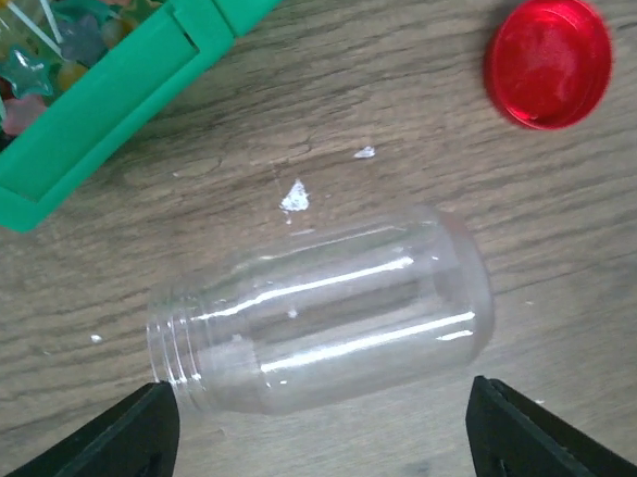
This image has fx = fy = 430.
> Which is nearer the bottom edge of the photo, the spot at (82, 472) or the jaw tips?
The spot at (82, 472) is closer to the bottom edge than the jaw tips.
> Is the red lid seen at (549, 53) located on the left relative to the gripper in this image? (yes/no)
No.
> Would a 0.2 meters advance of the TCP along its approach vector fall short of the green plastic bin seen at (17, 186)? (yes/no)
No.
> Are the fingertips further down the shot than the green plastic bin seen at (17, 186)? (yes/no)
Yes.
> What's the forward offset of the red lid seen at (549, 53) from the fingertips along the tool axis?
17.1 centimeters.
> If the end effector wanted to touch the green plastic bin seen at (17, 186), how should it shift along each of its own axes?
Move 11.8 centimeters to the left, 2.6 centimeters up and 8.6 centimeters forward.
